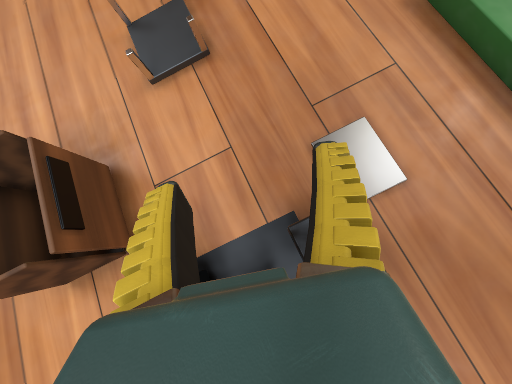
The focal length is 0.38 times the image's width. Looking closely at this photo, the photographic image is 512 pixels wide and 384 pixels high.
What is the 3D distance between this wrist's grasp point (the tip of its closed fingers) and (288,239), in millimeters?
154

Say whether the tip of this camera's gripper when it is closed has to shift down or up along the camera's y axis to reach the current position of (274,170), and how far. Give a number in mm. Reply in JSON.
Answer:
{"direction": "up", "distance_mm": 24}

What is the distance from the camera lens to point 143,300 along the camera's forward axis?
0.067 metres

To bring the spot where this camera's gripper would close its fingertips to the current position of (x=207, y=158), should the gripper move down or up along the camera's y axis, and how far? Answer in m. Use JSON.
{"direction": "up", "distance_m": 0.043}

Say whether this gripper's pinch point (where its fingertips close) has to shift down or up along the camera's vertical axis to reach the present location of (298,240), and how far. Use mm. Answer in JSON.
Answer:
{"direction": "down", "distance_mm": 44}

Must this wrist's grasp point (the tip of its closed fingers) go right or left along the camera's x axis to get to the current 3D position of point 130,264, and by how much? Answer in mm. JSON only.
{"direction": "left", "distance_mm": 44}

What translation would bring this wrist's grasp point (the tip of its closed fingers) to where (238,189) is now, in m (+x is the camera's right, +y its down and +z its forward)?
(-0.019, 0.003, 0.153)

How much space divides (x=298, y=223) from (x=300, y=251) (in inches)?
0.84

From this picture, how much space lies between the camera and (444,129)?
269mm

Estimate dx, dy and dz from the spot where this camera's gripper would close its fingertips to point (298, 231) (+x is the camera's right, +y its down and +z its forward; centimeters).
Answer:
(3.9, 3.7, 2.4)

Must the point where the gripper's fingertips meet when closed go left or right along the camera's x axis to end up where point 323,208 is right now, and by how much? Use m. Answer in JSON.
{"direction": "right", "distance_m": 0.032}

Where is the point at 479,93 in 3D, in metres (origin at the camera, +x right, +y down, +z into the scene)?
(0.289, -0.127, 0.271)

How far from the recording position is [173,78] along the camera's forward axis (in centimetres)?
34.6

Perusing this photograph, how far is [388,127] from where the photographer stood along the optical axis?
0.917ft

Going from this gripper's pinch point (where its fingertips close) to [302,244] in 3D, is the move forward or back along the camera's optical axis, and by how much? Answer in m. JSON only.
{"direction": "forward", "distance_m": 0.022}

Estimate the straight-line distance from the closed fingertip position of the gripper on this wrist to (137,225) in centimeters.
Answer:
6.8

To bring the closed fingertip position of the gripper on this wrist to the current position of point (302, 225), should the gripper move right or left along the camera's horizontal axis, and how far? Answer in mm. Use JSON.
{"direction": "right", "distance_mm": 42}

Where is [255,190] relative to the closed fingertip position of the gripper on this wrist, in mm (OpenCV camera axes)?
(5, 4, 149)

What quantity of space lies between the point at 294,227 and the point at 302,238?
0.034 feet
